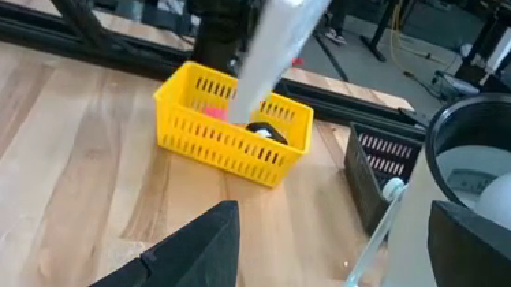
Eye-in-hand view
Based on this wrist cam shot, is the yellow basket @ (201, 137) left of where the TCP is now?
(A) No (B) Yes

B

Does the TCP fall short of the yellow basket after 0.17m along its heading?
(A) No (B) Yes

B

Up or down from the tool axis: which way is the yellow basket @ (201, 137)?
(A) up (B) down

B

